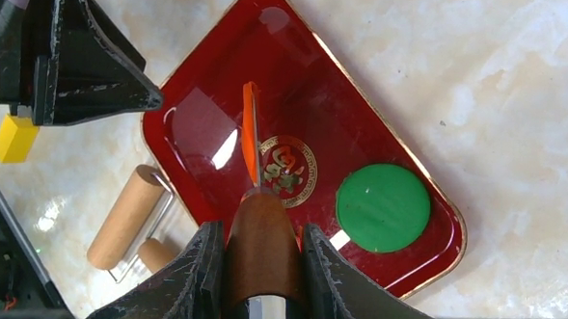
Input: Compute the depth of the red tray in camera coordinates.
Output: In camera coordinates, the red tray has a depth of 32.2 cm.
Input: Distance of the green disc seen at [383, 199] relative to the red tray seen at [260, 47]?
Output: A straight line from the red tray seen at [260, 47] to the green disc seen at [383, 199] would be 14.8 cm long.
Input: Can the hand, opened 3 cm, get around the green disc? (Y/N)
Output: N.
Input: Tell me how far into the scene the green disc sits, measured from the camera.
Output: In this image, the depth of the green disc is roughly 28.0 cm.
